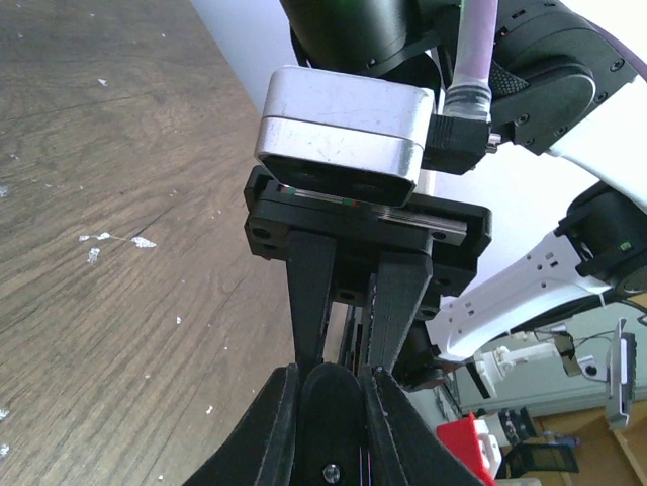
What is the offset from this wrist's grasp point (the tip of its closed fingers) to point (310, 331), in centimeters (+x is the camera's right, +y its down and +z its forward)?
(-0.7, -0.4, 4.7)

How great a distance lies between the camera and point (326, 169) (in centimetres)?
10.6

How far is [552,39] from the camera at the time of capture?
176mm

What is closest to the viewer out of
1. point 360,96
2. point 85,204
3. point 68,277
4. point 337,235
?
point 360,96

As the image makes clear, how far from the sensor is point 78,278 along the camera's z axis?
0.882 feet

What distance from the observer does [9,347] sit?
21.7cm

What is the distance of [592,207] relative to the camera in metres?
0.372

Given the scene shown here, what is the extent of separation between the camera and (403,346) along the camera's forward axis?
52.0 centimetres

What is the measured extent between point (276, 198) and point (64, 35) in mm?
334

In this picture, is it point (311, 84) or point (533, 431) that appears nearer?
point (311, 84)

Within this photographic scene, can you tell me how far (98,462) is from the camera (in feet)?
0.763

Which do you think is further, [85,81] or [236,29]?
[236,29]

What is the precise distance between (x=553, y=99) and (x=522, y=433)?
88.5cm

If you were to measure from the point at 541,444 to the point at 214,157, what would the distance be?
3.917m

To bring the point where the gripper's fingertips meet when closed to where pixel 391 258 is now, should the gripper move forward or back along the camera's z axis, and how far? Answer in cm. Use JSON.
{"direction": "forward", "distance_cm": 5.3}

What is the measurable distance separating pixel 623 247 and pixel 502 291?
0.402ft

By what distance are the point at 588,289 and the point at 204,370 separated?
35.7 centimetres

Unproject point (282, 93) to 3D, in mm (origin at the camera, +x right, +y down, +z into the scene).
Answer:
(-11, -39, 100)

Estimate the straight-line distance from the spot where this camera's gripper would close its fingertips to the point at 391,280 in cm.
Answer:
5.9

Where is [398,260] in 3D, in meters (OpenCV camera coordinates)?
(0.026, 0.005, 0.148)

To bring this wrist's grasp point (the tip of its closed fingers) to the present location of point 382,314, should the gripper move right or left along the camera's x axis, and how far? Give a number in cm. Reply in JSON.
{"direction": "right", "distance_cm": 1.9}

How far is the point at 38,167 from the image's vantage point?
277mm

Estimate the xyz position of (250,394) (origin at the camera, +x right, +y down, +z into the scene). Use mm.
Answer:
(-73, 139, 373)

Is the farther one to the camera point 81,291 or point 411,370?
point 411,370

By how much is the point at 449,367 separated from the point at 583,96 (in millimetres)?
387

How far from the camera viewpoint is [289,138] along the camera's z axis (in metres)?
0.100

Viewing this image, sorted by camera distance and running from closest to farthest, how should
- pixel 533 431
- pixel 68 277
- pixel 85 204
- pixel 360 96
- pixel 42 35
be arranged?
pixel 360 96 < pixel 68 277 < pixel 85 204 < pixel 42 35 < pixel 533 431
